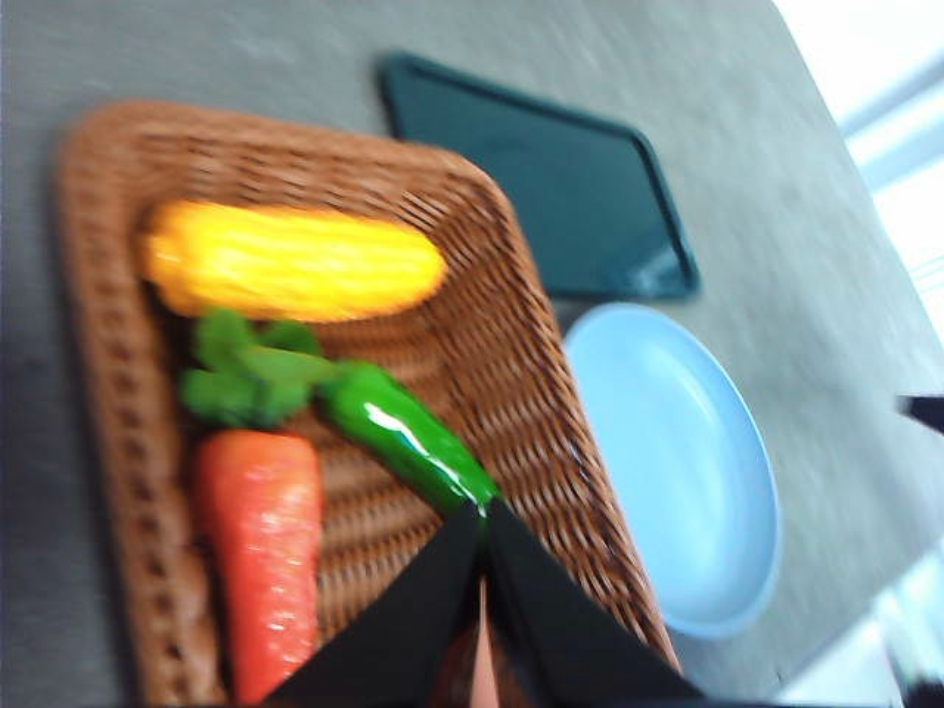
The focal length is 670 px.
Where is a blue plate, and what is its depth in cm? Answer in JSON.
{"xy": [676, 435], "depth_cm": 45.8}
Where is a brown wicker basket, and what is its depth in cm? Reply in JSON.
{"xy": [477, 350], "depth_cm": 33.7}
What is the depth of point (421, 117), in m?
0.421
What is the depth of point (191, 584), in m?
0.201
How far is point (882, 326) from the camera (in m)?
0.786
